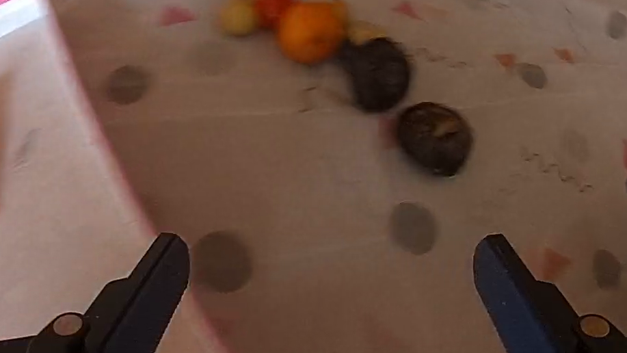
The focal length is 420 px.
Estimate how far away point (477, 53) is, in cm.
32.1
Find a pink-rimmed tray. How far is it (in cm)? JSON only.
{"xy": [1, 280], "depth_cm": 14.9}
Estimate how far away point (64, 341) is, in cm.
6.1
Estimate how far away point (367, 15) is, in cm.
31.7
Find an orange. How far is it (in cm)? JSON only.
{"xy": [309, 29], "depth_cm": 25.2}
